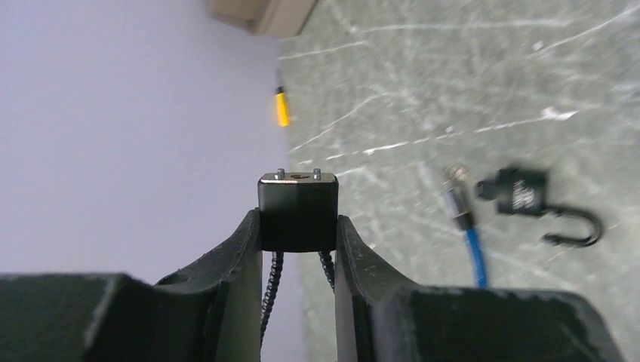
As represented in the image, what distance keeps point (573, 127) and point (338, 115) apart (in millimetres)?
400

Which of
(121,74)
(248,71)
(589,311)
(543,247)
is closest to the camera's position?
(589,311)

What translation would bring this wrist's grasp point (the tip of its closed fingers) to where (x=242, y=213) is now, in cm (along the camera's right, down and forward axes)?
(-17.2, 5.4, 60.8)

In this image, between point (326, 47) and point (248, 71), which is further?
point (248, 71)

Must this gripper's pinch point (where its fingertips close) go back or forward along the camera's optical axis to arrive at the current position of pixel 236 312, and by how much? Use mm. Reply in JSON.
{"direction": "back", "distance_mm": 80}

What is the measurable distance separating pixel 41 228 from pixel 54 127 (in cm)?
17.4

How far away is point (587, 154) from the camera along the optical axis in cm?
34.6

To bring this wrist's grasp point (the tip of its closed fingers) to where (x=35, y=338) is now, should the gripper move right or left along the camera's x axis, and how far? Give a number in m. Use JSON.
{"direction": "left", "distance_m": 0.021}

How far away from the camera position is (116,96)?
24.30 inches

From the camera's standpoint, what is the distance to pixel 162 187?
2.165 feet

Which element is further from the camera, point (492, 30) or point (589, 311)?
point (492, 30)

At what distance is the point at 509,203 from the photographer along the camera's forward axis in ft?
1.273

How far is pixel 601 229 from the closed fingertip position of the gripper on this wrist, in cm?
36.0

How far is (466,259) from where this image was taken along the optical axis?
46.4cm

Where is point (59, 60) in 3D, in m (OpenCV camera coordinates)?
(-0.456, -0.215, 0.565)

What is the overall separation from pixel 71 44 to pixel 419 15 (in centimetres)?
60.3

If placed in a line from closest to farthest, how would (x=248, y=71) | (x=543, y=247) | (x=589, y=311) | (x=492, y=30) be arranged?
(x=589, y=311) < (x=543, y=247) < (x=492, y=30) < (x=248, y=71)

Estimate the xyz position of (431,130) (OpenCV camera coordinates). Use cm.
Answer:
(17.1, -8.1, 49.7)

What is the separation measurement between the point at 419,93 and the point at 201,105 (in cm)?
46.3

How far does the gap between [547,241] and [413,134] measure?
23.6 centimetres

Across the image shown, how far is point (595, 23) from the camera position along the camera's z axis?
13.11 inches

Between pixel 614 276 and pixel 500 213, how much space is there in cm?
12.2

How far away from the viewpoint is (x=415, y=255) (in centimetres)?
53.6

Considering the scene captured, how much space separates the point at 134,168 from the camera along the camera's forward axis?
0.631 metres

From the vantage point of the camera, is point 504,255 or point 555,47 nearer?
point 555,47

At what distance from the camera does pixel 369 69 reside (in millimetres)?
587

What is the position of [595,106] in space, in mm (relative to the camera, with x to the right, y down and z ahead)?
(290, -80, 338)
